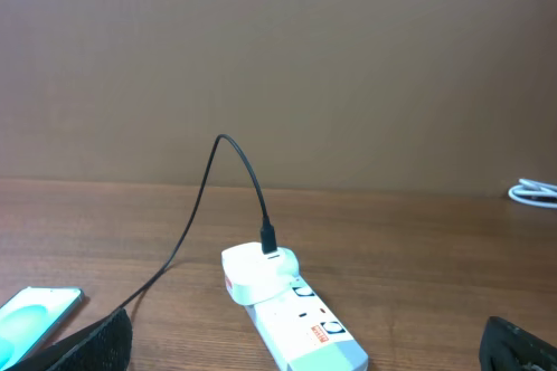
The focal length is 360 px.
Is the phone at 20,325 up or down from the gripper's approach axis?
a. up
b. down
b
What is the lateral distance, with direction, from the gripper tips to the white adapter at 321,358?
0.011 meters right
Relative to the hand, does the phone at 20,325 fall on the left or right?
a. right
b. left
b
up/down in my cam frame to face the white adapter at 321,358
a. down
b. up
a
